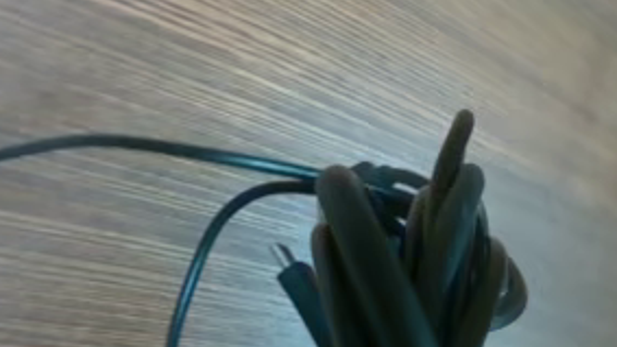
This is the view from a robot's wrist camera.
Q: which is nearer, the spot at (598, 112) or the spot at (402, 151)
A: The spot at (402, 151).
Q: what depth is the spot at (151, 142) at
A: 28.7 centimeters.
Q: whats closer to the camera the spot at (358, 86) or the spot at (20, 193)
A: The spot at (20, 193).
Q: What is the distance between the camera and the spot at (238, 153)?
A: 30.6 centimeters.
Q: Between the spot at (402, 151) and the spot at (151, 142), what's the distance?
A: 12.2 centimeters.
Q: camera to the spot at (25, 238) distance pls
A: 26.8 centimeters.
